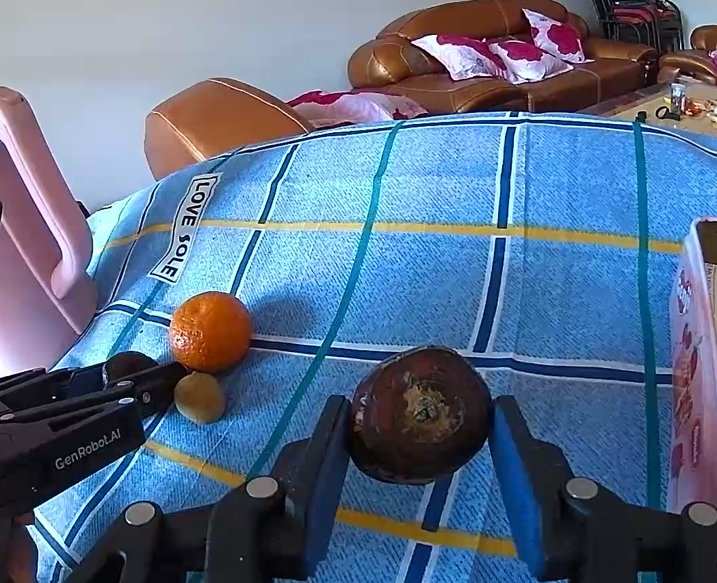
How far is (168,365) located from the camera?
20.6cm

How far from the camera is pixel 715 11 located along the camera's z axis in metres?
1.970

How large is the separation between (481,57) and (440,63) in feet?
0.741

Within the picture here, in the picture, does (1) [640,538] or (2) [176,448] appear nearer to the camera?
(1) [640,538]

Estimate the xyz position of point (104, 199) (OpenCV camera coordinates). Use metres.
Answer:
(-1.374, -0.486, 1.915)

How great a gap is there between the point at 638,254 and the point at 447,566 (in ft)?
0.580

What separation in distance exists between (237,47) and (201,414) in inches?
89.76

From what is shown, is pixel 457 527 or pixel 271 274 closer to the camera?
pixel 457 527

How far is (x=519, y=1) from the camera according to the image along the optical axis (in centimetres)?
233.9

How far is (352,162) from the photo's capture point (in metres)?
0.273

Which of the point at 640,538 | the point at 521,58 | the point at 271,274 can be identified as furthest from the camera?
the point at 521,58

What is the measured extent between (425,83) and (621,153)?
1.952 meters

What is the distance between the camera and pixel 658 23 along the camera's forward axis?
226.2 centimetres

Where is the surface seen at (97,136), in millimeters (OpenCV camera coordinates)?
(-1368, -779, 1753)

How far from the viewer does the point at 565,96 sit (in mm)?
1864

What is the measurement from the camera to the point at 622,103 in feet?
4.289

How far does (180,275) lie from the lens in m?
0.294

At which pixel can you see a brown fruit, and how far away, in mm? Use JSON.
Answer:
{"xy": [421, 412], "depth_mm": 104}
